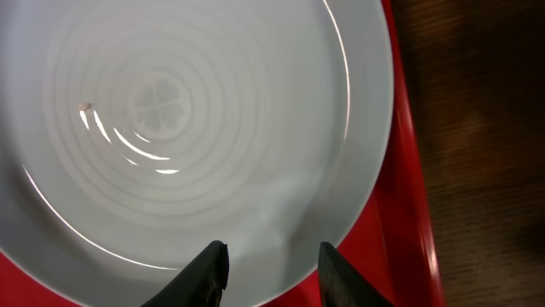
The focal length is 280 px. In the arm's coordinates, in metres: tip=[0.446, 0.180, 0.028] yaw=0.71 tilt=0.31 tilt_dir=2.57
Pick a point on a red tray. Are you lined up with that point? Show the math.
Red tray: pixel (387, 246)
Spot straight below the gripper: (276, 220)
Error right in the picture ≈ 0.050 m
Error up in the picture ≈ -0.010 m
Picture right, in the arm's axes = (cos(yaw), sin(yaw)) = (cos(0.71), sin(0.71)) = (0.758, 0.652)
Picture up, in the arm's axes = (-sin(yaw), cos(yaw)) = (-0.652, 0.758)
Move = error right × picture right + error up × picture up = 0.050 × (0.758, 0.652) + (-0.010) × (-0.652, 0.758) = (0.044, 0.025) m
Goal = tip + move = (0.446, 0.180) + (0.044, 0.025) = (0.490, 0.205) m
Length of the move = √(0.044² + 0.025²) = 0.051 m
Lined up (within 0.02 m)? 0.051 ≥ 0.02, so no
